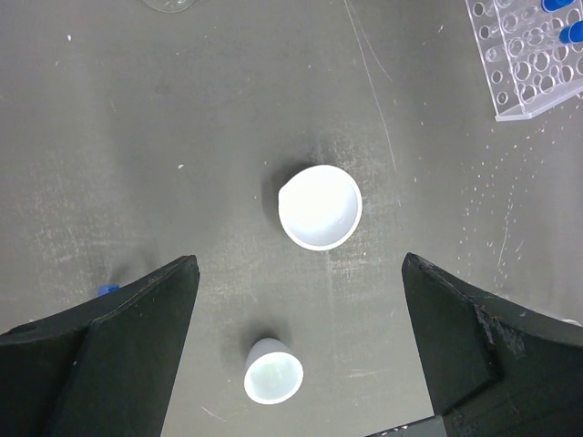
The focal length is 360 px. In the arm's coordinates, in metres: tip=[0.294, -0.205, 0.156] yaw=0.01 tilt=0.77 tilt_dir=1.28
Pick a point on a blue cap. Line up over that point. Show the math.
Blue cap: at (567, 35)
Going straight down, the gripper lands at: (253, 218)
Error right in the image ≈ 0.200 m
Error up in the image ≈ 0.125 m
Image right, in the arm's axes = (cos(yaw), sin(yaw)) = (cos(0.01), sin(0.01)) = (1.000, 0.010)
Image up, in the arm's axes = (-sin(yaw), cos(yaw)) = (-0.010, 1.000)
Move = error right × image right + error up × image up = 0.200 × (1.000, 0.010) + 0.125 × (-0.010, 1.000) = (0.199, 0.127) m
Goal = tip + move = (0.294, -0.205) + (0.199, 0.127) = (0.493, -0.078) m
Length of the move = √(0.199² + 0.127²) = 0.236 m
Lined up already (within 0.02 m)? 0.236 ≥ 0.02, so no
